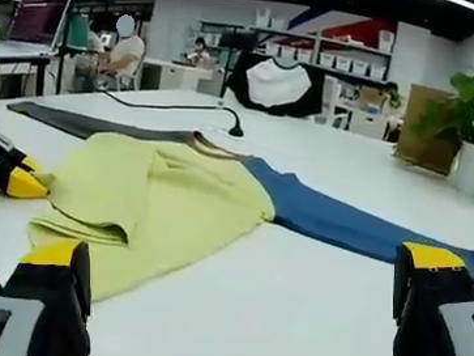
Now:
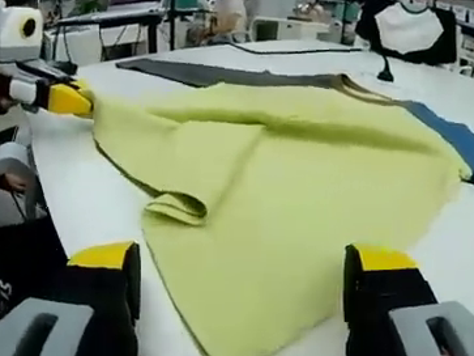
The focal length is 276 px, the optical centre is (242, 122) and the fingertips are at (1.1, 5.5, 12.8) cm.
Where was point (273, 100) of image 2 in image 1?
[135, 151]
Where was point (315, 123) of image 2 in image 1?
[162, 172]
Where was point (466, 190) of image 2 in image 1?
[265, 229]
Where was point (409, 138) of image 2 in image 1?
[231, 187]
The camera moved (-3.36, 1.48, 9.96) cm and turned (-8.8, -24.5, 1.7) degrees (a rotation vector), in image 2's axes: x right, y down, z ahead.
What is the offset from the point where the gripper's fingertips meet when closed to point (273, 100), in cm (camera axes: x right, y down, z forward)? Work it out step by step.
In image 1: (135, 151)
Lens distortion: too large to triangulate
Depth by eye ≈ 33.3 cm
Right of the camera = (x - centre x) * depth / focal length = (273 - 242) * 33.3 / 276 = 3.7 cm
Down from the camera = (y - centre y) * depth / focal length = (100 - 122) * 33.3 / 276 = -2.7 cm
Offset = (right, down, depth) - fingertips = (3.7, -2.7, 33.3) - (1.1, 5.5, 12.8) = (2.6, -8.2, 20.5) cm
Would the fingertips close on that exact spot? no
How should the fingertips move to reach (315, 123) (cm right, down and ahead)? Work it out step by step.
In image 1: (162, 172)
Lens distortion: too large to triangulate
Depth by eye ≈ 25.7 cm
Right of the camera ≈ 7.0 cm
Down from the camera ≈ 0.1 cm
Offset = (right, down, depth) - fingertips = (7.0, 0.1, 25.7) - (1.1, 5.5, 12.8) = (5.9, -5.4, 12.9) cm
Would the fingertips close on that exact spot? no
